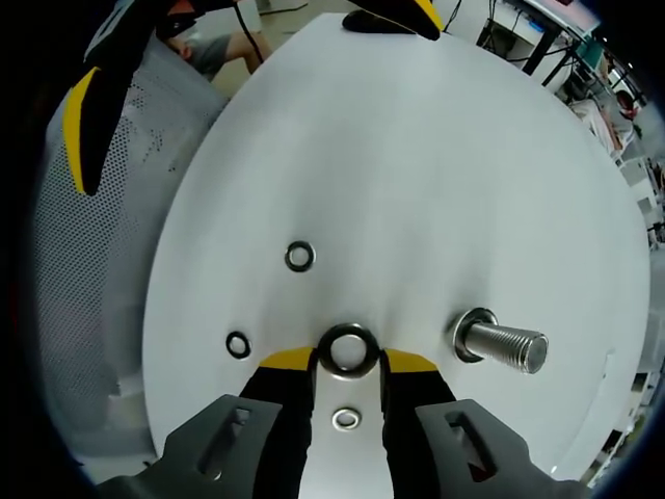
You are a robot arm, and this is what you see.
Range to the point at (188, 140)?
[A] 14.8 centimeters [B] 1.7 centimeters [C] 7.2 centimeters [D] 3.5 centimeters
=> A
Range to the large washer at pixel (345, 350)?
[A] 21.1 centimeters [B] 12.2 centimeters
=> B
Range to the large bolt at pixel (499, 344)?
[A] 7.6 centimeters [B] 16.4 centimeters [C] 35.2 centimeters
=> A
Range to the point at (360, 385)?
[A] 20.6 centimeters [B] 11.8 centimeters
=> B
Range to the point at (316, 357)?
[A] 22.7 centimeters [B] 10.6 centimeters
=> B
